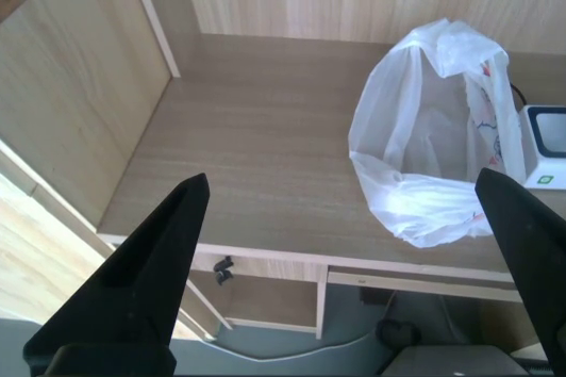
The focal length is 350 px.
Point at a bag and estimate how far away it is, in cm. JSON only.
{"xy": [435, 127], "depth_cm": 55.9}
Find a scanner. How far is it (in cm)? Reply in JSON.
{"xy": [562, 144], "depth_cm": 48.9}
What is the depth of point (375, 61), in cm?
67.3
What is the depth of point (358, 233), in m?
0.470
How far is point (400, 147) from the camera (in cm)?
52.3
